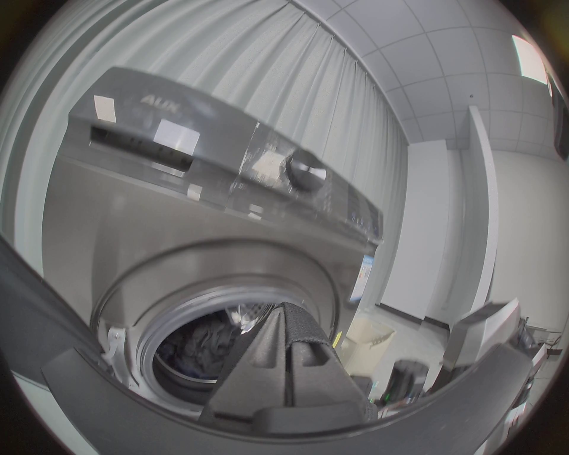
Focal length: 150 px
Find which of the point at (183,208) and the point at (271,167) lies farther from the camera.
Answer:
The point at (271,167)
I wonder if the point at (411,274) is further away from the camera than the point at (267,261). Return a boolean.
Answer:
True
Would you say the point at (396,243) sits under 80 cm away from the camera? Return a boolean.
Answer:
False
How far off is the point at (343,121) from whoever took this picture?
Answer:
104.8 cm
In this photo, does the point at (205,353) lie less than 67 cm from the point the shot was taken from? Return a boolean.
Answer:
True
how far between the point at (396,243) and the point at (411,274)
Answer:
51.4 cm
